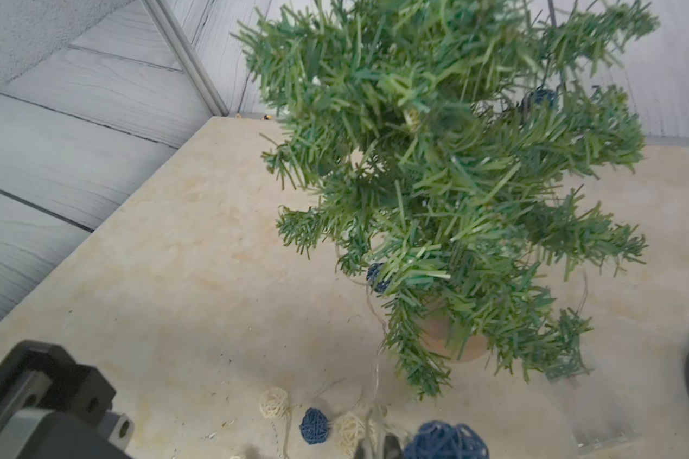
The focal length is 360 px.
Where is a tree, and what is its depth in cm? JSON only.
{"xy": [442, 113], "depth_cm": 14.9}
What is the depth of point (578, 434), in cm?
30.7
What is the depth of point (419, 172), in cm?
16.4
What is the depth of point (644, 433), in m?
0.30
